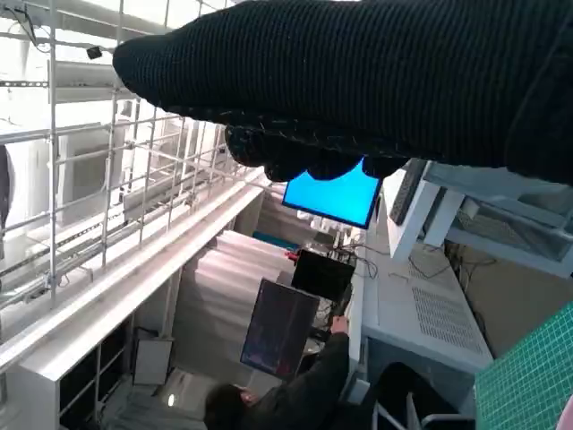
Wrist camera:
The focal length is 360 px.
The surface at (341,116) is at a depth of 62 millimetres.
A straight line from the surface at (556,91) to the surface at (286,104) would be 40 millimetres long.
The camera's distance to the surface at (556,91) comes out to 49 millimetres.
